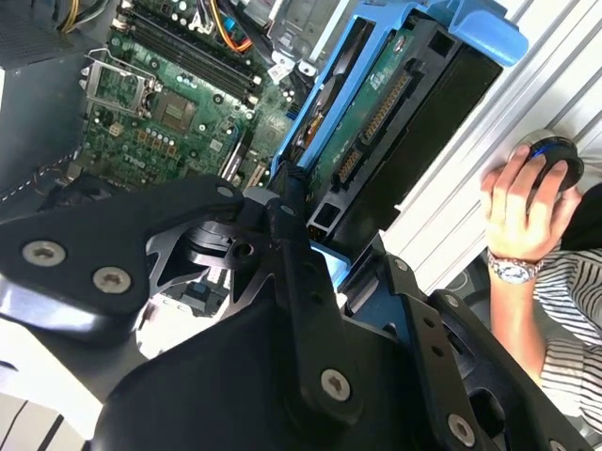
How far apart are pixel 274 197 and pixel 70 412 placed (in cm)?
7.9

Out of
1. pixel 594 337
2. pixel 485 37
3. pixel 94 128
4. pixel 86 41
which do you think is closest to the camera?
pixel 485 37

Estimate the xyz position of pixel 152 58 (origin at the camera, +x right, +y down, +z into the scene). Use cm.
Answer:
(-15.6, -17.6, 39.4)

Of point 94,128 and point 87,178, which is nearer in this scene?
point 87,178

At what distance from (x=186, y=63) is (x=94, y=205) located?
1.184ft

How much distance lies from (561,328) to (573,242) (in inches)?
7.69

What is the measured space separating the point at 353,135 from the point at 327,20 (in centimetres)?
17.5

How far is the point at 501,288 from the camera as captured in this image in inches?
21.41

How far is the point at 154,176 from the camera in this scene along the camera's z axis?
46.8 centimetres

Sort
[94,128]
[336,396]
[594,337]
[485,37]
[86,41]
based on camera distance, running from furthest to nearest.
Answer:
[594,337]
[94,128]
[86,41]
[485,37]
[336,396]

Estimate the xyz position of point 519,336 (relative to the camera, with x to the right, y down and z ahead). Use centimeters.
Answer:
(35.3, 18.1, 59.1)

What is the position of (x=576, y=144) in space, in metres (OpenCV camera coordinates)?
(0.336, -0.097, 0.447)

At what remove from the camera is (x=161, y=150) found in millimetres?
450

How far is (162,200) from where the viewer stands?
0.303 feet

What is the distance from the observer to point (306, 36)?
0.262 m

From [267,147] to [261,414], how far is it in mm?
405

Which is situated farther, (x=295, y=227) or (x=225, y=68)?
(x=225, y=68)

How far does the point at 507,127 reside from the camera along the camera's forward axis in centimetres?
44.2

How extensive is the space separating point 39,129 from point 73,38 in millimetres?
99

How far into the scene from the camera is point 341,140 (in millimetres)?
131

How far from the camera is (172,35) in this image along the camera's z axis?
375 millimetres

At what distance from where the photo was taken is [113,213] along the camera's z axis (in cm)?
8.1

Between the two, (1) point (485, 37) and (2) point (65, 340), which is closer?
(2) point (65, 340)
